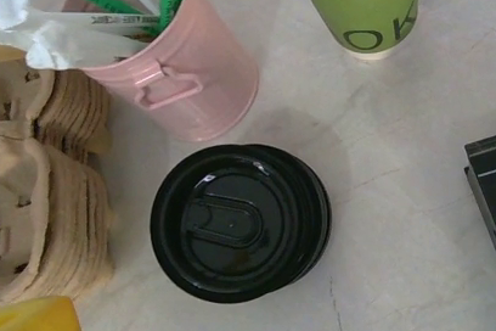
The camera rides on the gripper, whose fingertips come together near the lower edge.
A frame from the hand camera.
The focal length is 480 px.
Q: What is the separation between the fingertips and the takeout coffee located at (240, 224)?
A: roughly 20.3 cm
